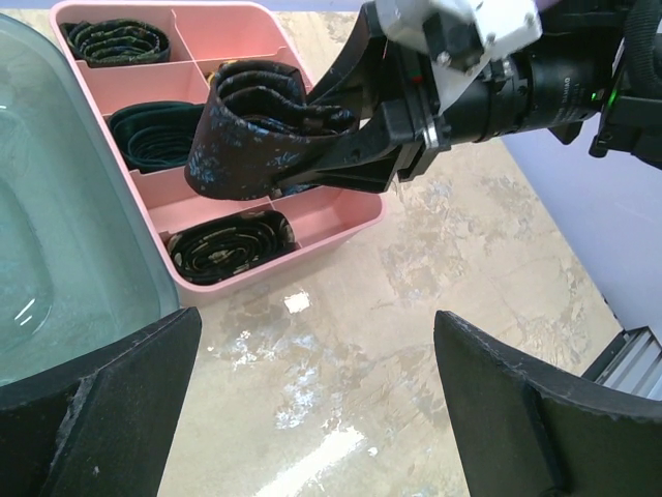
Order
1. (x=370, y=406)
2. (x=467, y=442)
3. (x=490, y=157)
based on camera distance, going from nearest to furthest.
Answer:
1. (x=467, y=442)
2. (x=370, y=406)
3. (x=490, y=157)

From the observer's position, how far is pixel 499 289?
1.933 feet

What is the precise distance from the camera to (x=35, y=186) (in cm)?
37.2

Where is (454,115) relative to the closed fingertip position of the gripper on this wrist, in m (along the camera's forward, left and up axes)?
(0.079, -0.074, 0.102)

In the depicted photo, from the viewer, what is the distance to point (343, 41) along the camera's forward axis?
65.6 cm

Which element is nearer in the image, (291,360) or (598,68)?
(598,68)

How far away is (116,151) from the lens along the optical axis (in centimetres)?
33.1

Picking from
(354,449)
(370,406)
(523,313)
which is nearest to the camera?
(354,449)

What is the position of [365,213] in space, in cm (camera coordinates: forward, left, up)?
(46.1, -3.2, 4.3)

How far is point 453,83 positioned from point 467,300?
0.41 metres

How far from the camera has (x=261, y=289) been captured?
430mm

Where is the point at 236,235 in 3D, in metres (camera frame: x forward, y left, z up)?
(0.386, 0.097, 0.016)

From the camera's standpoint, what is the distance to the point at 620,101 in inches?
8.22

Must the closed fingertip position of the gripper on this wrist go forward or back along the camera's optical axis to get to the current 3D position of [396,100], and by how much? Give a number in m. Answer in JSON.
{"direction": "forward", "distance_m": 0.056}

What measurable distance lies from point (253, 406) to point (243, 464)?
50mm

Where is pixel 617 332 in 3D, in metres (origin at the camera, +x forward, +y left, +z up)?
(0.676, -0.474, -0.137)

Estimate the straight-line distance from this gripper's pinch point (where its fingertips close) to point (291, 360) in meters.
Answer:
0.28

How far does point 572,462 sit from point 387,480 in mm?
400

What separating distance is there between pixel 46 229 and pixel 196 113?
0.17m

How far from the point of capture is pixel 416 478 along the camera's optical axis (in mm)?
424

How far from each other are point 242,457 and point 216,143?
0.924ft

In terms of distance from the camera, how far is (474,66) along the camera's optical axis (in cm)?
16.5

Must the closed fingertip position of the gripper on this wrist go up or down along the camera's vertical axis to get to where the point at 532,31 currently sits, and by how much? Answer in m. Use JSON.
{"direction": "up", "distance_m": 0.103}

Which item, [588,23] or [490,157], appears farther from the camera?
[490,157]

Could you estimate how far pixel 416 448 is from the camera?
0.44 m

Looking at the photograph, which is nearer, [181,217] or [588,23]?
[588,23]

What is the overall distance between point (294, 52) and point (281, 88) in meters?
0.27
